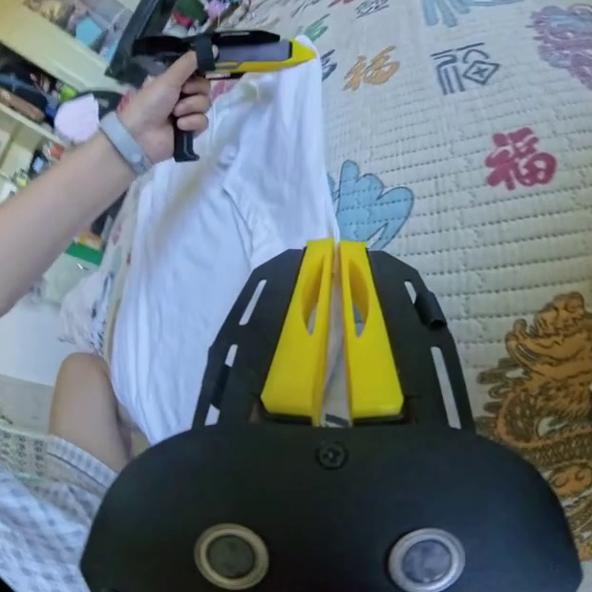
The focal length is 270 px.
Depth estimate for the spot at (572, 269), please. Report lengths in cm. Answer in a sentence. In this image, the depth of the spot at (572, 269) is roughly 10.6 centimetres.
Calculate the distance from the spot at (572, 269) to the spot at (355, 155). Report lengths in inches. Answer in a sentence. The spot at (572, 269) and the spot at (355, 155) are 8.2 inches apart.
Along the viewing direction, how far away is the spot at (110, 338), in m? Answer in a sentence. In this image, the depth of the spot at (110, 338) is roughly 0.633 metres.
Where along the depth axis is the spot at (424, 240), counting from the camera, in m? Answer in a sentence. The spot at (424, 240) has a depth from the camera of 0.176 metres.
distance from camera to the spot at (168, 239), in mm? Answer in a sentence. Relative to the camera, the spot at (168, 239) sits at a depth of 480 millimetres.
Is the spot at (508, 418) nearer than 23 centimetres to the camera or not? Yes.
